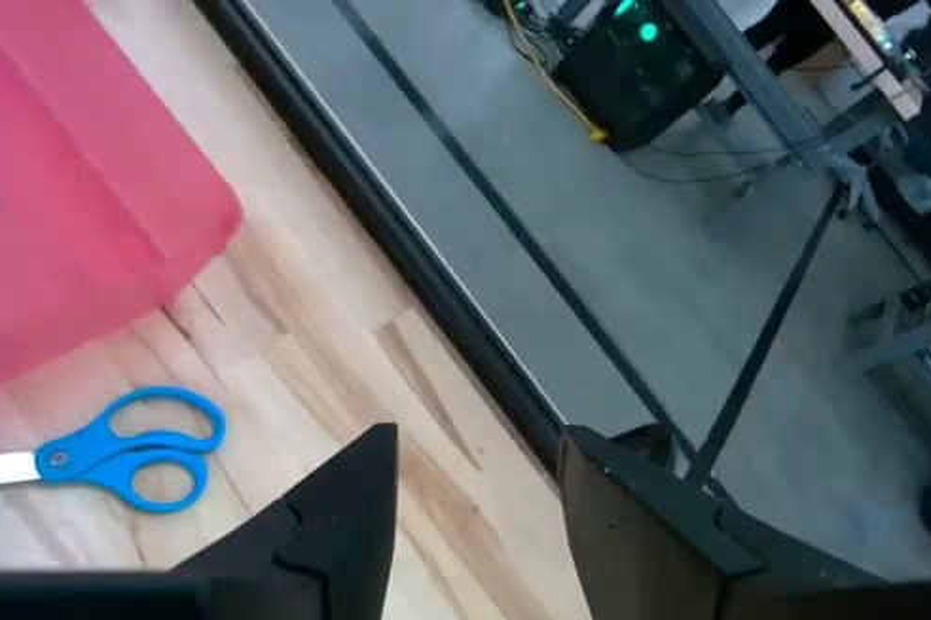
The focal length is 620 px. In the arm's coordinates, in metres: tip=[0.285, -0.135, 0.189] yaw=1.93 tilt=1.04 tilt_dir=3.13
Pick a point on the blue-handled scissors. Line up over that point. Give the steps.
Blue-handled scissors: pixel (95, 455)
Spot straight below the gripper: (191, 614)
Gap right in the image ≈ -0.053 m
Gap up in the image ≈ 0.056 m
Image right, in the arm's axes = (cos(yaw), sin(yaw)) = (cos(1.93), sin(1.93)) = (-0.352, 0.936)
Image up, in the arm's axes = (-sin(yaw), cos(yaw)) = (-0.936, -0.352)
Move = gap right × image right + gap up × image up = -0.053 × (-0.352, 0.936) + 0.056 × (-0.936, -0.352) = (-0.034, -0.069) m
Goal = tip + move = (0.285, -0.135) + (-0.034, -0.069) = (0.251, -0.204) m
Distance to move = √((-0.034)² + (-0.069)²) = 0.077 m
Already lined up (within 0.02 m)? 0.077 ≥ 0.02, so no
